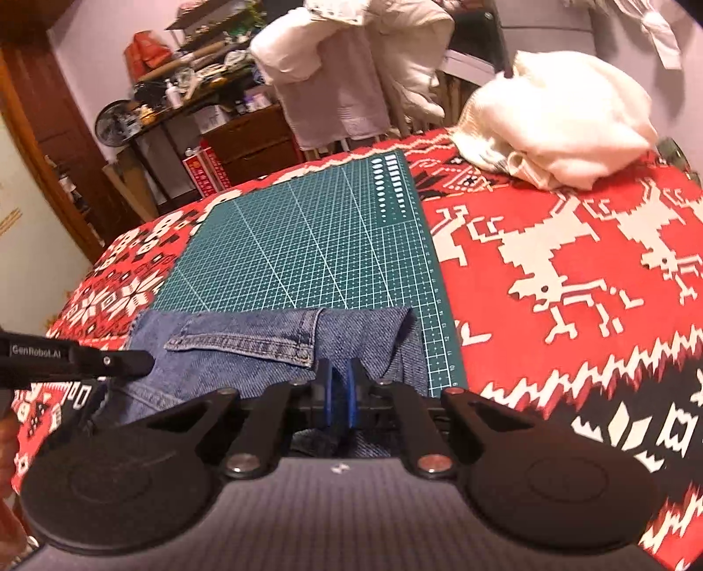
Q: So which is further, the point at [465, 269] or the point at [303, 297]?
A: point at [303, 297]
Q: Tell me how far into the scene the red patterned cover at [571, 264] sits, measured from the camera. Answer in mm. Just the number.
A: 183
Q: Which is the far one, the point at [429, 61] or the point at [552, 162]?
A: point at [429, 61]
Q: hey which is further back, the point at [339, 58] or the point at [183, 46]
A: point at [183, 46]
